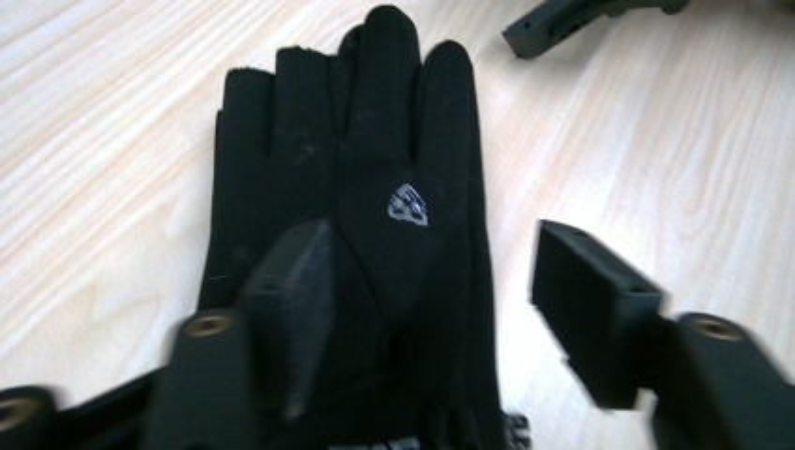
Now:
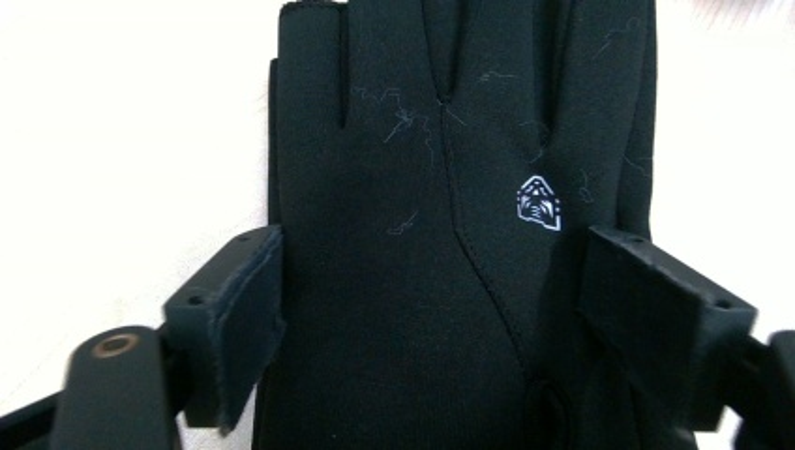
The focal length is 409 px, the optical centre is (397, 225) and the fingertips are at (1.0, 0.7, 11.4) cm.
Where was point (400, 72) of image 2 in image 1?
[309, 119]
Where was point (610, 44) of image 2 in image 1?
[449, 105]
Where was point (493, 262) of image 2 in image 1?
[365, 246]
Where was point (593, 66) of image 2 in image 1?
[440, 118]
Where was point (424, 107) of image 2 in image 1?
[324, 143]
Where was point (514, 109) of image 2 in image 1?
[388, 144]
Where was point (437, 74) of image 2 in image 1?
[335, 121]
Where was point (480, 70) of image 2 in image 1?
[364, 119]
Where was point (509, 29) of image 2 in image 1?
[384, 94]
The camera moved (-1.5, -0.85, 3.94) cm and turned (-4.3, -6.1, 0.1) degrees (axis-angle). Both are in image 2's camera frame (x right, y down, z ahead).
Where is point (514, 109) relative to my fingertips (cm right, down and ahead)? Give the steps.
Match in image 1: (388, 144)
Lens distortion: small
Without the rotation = (388, 144) rotated by (4.3, 6.1, -0.1) degrees = (432, 111)
Disparity in x = 432 - 514 = -82 px
Pixels from centre = 432 - 397 = 35 px
Depth = (focal length · move right - pixels from centre · move ahead) / disparity = (409 · (-1.5) - 35 · 3.94) / (-82) = (-613.5 - 137.9) / (-82) = -751.4 / (-82) = 9.2 cm
Right of the camera = (x - centre x) · depth / focal length = (514 - 397) · 9.2 / 409 = 2.6 cm
Down from the camera = (y - centre y) · depth / focal length = (109 - 225) · 9.2 / 409 = -2.6 cm
From the fingertips = (right, down, depth) - fingertips = (2.6, -2.6, 9.2) - (1.0, 0.7, 11.4) = (1.6, -3.3, -2.2) cm
Between the fingers? no
